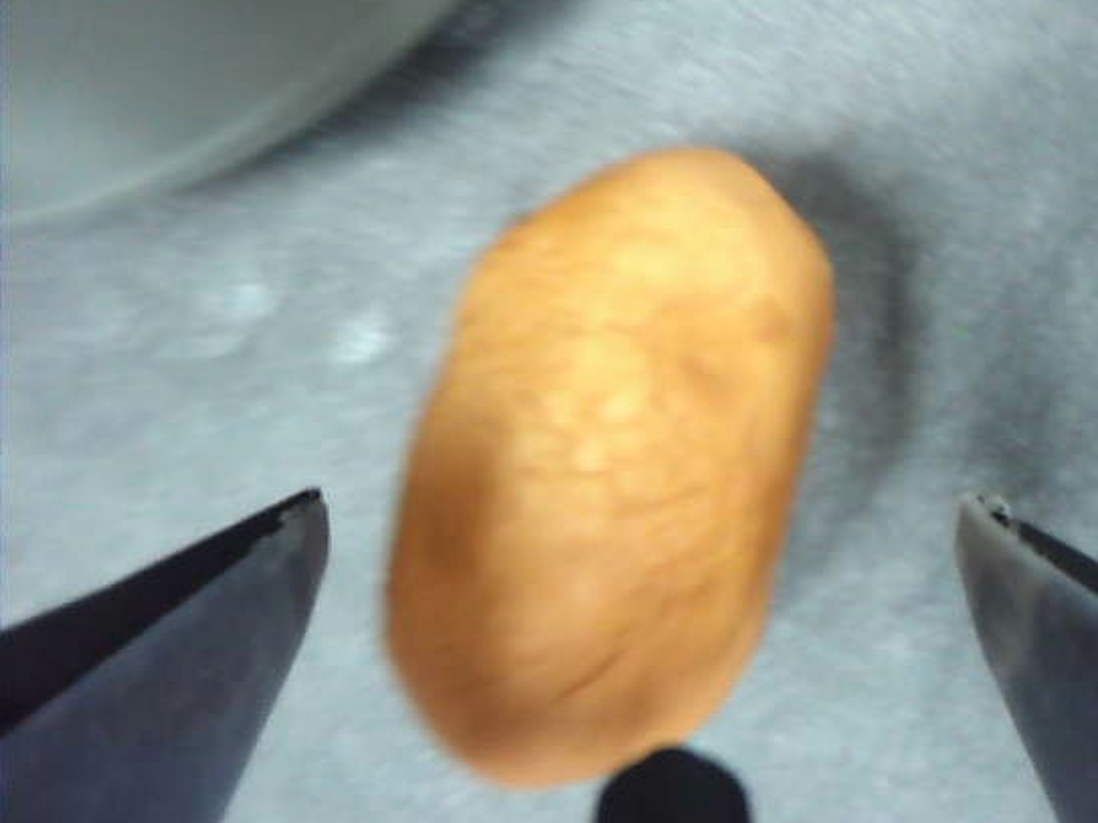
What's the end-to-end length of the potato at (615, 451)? 8.7cm
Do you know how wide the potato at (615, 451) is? 5.2cm
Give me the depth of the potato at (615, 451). 11.1cm
